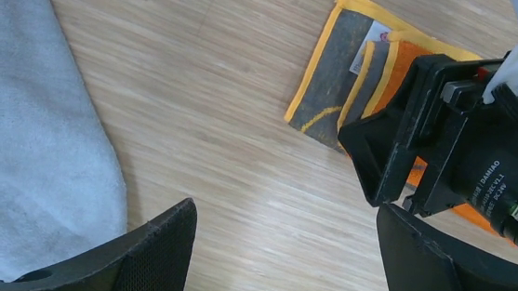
* **the grey towel located at (46, 126) lateral displacement from the jaws:** left by 7 inches
* **remaining fingertip advance to the grey towel located at (46, 126):** 5 inches
